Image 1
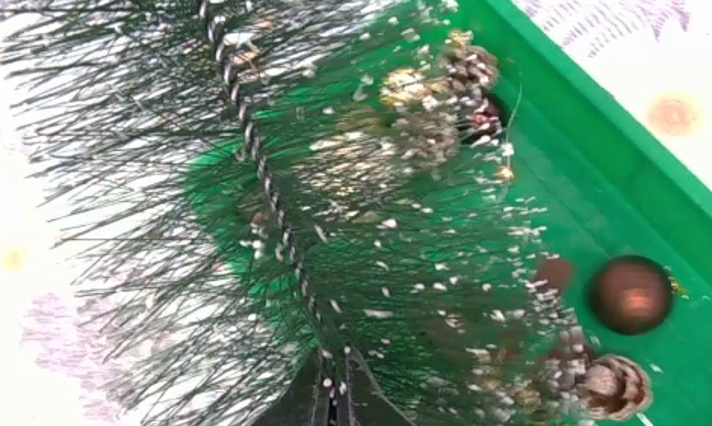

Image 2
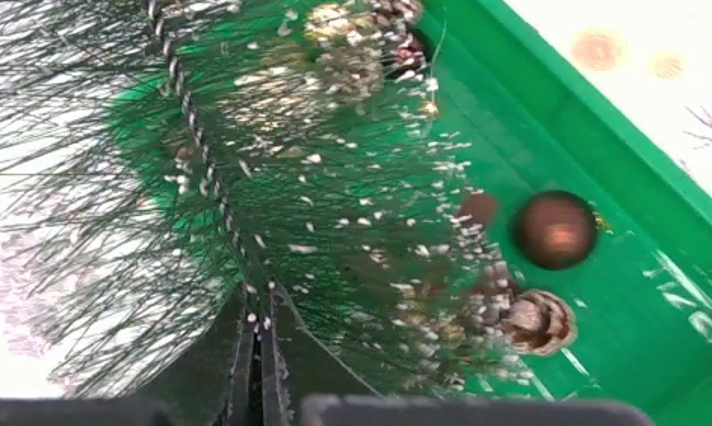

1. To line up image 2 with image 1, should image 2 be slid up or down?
Down
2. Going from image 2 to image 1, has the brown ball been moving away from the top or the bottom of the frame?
The top
